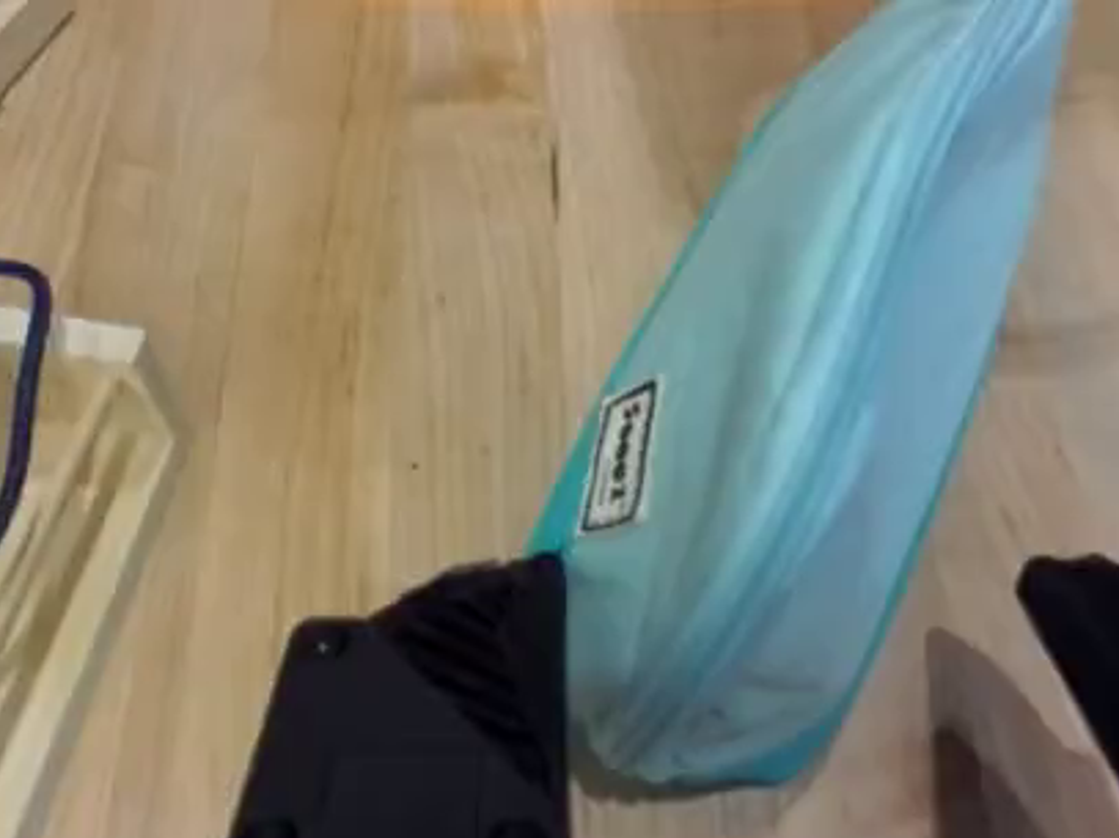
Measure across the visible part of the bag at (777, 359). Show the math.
True size: about 7.5 cm
Edge pixels: (650, 309), (962, 434)
Size in the image = sqrt((962 - 650)^2 + (434 - 309)^2) = 336 px
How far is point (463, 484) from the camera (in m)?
0.26
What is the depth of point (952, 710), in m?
0.24
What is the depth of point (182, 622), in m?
0.23
